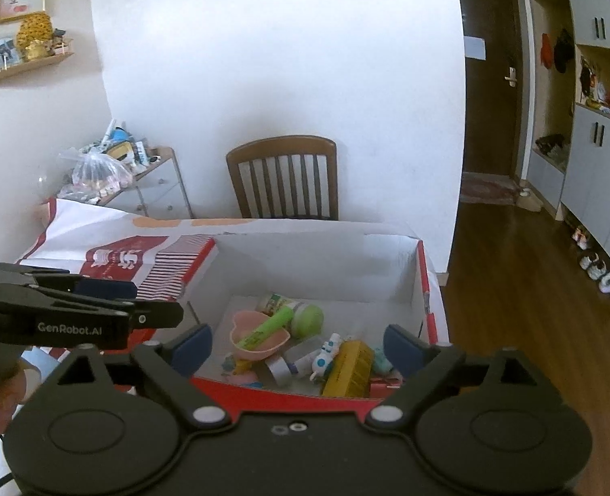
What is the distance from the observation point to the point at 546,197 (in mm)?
1948

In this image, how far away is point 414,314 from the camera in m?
0.352

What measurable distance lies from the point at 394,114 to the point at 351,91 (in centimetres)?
19.0

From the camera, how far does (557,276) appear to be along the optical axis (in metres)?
1.366

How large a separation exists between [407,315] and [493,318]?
1.197 metres

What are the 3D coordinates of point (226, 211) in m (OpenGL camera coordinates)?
(-0.391, 0.184, -1.451)

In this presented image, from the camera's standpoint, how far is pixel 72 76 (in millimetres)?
911

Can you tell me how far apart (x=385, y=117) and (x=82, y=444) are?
1.218 metres

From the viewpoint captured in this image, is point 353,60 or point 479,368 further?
point 353,60

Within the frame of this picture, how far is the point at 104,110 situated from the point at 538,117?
3.279 m

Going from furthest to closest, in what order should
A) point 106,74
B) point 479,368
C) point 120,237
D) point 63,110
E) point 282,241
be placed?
point 106,74
point 63,110
point 120,237
point 282,241
point 479,368

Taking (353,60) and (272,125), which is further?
(272,125)

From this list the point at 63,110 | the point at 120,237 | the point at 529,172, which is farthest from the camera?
the point at 529,172

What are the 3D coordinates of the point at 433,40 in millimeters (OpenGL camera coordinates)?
(478, 771, -844)

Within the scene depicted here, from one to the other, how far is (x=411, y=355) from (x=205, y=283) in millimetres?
328

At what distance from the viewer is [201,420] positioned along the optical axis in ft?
0.170

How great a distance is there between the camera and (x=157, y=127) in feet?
4.085

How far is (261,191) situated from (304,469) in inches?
51.64

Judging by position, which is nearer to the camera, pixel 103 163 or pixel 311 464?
pixel 311 464

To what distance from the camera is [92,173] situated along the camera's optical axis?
0.902 m

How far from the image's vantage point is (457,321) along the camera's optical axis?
4.179ft

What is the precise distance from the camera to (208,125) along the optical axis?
1.209 metres

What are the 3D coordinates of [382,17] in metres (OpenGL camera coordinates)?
(0.286, 0.844, -0.837)
